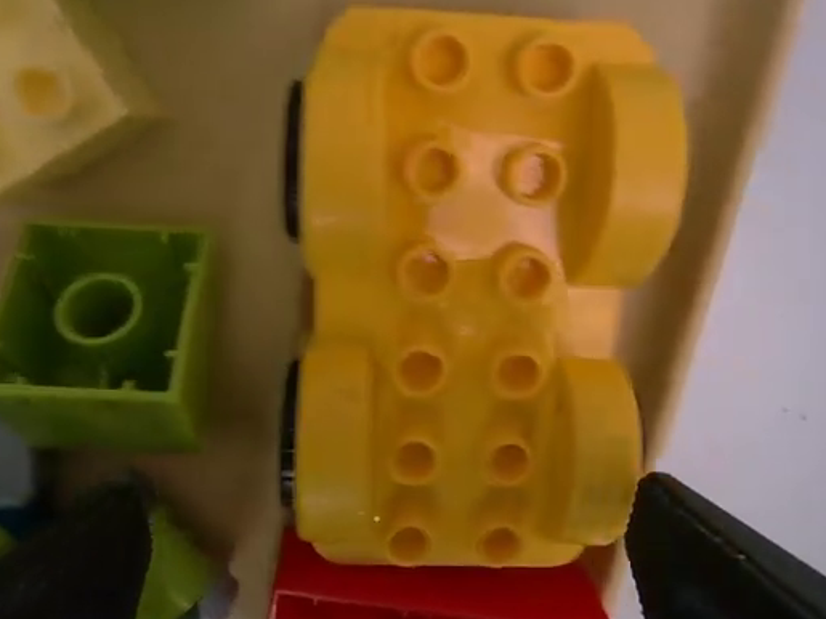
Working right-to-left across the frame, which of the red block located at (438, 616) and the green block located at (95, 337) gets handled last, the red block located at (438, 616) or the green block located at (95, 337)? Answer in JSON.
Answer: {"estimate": "the green block"}
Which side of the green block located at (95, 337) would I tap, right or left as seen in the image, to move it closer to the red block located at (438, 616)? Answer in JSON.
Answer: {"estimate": "left"}
